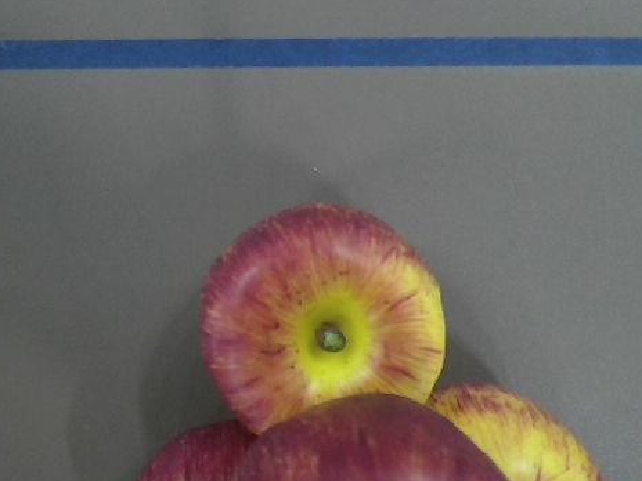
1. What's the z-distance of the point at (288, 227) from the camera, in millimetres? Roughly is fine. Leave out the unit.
169
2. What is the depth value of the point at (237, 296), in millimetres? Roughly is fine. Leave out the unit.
165
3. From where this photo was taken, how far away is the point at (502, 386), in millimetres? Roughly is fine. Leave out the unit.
228
